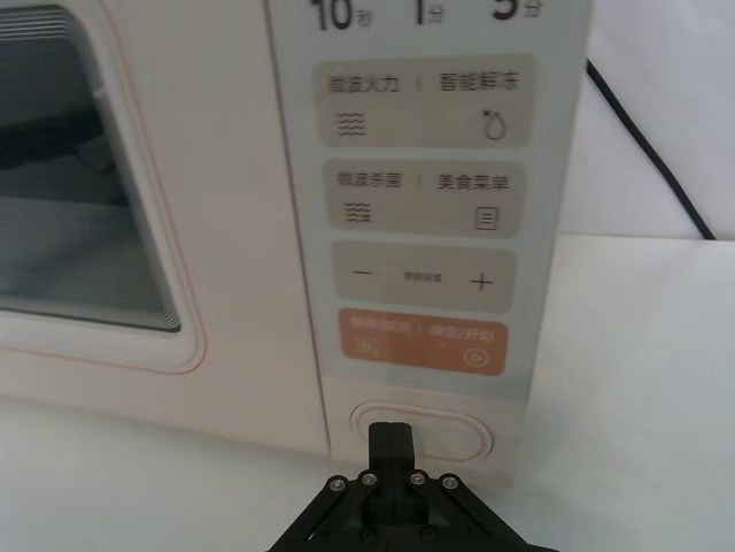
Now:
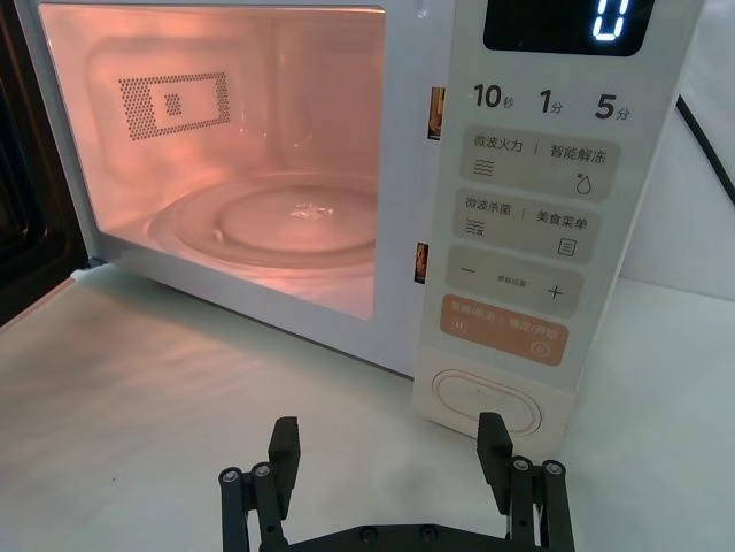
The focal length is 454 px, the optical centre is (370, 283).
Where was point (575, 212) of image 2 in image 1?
[490, 167]
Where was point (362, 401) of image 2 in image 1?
[271, 456]
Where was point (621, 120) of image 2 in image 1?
[532, 17]
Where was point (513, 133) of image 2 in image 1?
[382, 66]
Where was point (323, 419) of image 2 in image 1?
[222, 494]
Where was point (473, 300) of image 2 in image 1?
[378, 311]
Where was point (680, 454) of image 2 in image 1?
[645, 428]
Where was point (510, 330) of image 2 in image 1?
[433, 341]
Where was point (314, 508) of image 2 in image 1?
out of view
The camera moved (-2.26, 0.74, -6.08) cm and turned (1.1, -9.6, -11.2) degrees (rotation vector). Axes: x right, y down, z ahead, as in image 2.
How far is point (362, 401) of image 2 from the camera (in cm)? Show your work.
In image 1: (271, 456)
Lens distortion: small
With the camera's turn undone = (271, 456) rotated by (-1.1, 9.6, 11.2) degrees = (316, 446)
Parallax in x = 316 - 362 = -46 px
Pixels from centre = 316 - 370 = -54 px
Depth = (focal length × move right - pixels from centre × move ahead) / parallax = (454 × (-2.26) - (-54) × (-6.08)) / (-46) = (-1026.04 - 328.32) / (-46) = -1354.36 / (-46) = 29.4 cm
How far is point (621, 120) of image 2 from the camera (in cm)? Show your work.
In image 1: (532, 17)
Lens distortion: small
With the camera's turn undone = (532, 17) rotated by (-1.1, 9.6, 11.2) degrees = (675, 52)
Parallax in y = 52 - 120 = -68 px
Pixels from centre = 52 - 283 = -231 px
Depth = (focal length × move down - pixels from centre × move ahead) / parallax = (454 × 0.74 - (-231) × (-6.08)) / (-68) = (335.96 - 1404.48) / (-68) = -1068.52 / (-68) = 15.7 cm
